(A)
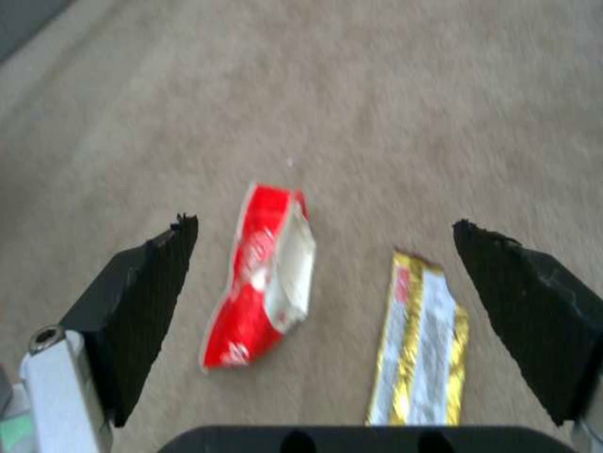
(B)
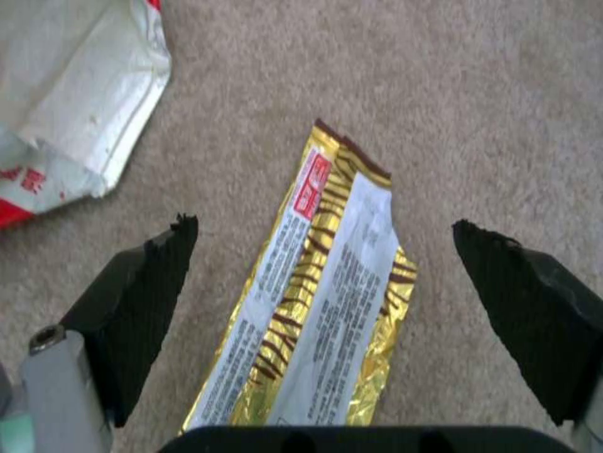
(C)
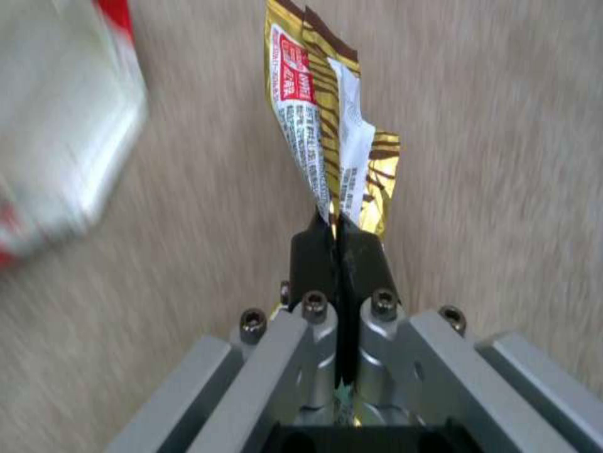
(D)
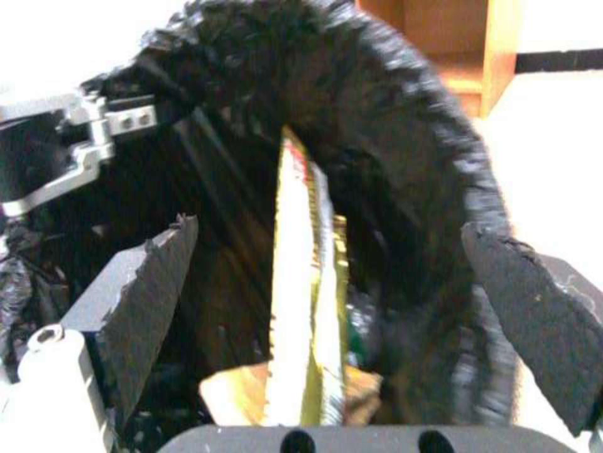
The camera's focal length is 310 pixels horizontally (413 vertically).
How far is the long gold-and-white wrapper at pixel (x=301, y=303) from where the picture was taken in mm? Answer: about 198 mm
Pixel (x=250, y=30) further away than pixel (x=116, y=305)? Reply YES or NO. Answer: YES
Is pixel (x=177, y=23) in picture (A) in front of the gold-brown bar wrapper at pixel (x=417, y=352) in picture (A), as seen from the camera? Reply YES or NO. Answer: NO
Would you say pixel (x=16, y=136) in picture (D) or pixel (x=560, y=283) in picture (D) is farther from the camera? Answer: pixel (x=16, y=136) in picture (D)
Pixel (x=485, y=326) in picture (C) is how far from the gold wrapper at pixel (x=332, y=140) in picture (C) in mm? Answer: about 110 mm
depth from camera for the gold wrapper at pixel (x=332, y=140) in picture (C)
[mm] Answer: about 127 mm
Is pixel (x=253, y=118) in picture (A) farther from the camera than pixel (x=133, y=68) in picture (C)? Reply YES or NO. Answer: YES
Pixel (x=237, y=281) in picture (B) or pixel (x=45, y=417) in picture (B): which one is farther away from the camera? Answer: pixel (x=237, y=281) in picture (B)
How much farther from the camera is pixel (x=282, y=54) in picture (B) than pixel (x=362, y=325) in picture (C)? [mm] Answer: 105 mm
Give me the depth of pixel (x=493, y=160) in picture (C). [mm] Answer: about 188 mm
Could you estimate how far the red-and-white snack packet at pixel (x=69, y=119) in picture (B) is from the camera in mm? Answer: about 136 mm
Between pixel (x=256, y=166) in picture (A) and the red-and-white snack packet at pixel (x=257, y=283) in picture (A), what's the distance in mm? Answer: about 165 mm
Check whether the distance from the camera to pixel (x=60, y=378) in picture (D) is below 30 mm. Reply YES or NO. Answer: NO
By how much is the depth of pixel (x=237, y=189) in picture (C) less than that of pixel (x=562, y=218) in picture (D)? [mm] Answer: 364 mm
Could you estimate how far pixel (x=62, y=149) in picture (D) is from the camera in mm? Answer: about 162 mm
